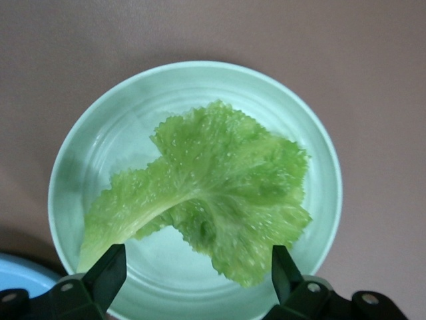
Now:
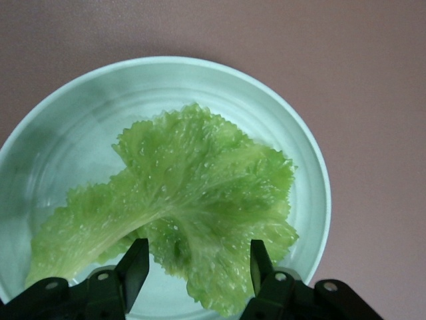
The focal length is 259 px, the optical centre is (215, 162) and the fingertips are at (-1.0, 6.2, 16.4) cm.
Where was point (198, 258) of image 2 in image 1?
[222, 234]
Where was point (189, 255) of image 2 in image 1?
[213, 233]
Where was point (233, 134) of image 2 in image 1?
[252, 127]
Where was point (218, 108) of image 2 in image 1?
[240, 104]
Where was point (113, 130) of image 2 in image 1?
[150, 124]
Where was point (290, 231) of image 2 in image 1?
[304, 214]
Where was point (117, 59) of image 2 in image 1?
[154, 64]
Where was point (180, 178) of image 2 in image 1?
[206, 165]
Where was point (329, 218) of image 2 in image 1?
[341, 204]
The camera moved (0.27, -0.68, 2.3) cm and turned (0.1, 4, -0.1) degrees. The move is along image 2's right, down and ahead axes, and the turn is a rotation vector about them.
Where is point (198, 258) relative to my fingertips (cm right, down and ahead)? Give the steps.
Same point in image 1: (222, 234)
Lens distortion: small
With the camera's turn undone = (222, 234) rotated by (-0.1, -4, 0.1) degrees = (204, 235)
Parallax in y = 235 − 258 = -23 px
Pixels from centre = 235 − 162 = 73 px
Depth = (focal length × move down − pixels from centre × move ahead) ÷ parallax = (259 × (-0.68) − 73 × 2.3) ÷ (-23) = (-176.12 − 167.9) ÷ (-23) = -344.02 ÷ (-23) = 15.0 cm
Right of the camera = (x − centre x) × depth ÷ focal length = (198 − 215) × 15.0 ÷ 259 = -1.0 cm
Down from the camera = (y − centre y) × depth ÷ focal length = (258 − 162) × 15.0 ÷ 259 = 5.6 cm
Offset = (right, down, depth) − fingertips = (-1.0, 5.6, 15.0) − (-1.0, 6.2, 16.4) = (0.0, -0.6, -1.4) cm
Would the fingertips close on that exact spot? yes
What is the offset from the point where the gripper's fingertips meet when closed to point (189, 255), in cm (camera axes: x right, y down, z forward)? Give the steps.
Same point in image 1: (213, 233)
Lens distortion: small
With the camera's turn undone = (213, 233) rotated by (-0.1, -4, 0.1) degrees = (195, 234)
Parallax in y = 234 − 255 = -21 px
Pixels from centre = 234 − 162 = 72 px
Depth = (focal length × move down − pixels from centre × move ahead) ÷ parallax = (259 × (-0.68) − 72 × 2.3) ÷ (-21) = (-176.12 − 165.6) ÷ (-21) = -341.72 ÷ (-21) = 16.3 cm
Right of the camera = (x − centre x) × depth ÷ focal length = (189 − 215) × 16.3 ÷ 259 = -1.6 cm
Down from the camera = (y − centre y) × depth ÷ focal length = (255 − 162) × 16.3 ÷ 259 = 5.9 cm
Offset = (right, down, depth) − fingertips = (-1.6, 5.9, 16.3) − (-1.0, 6.2, 16.4) = (-0.6, -0.3, -0.1) cm
Would the fingertips close on that exact spot? yes
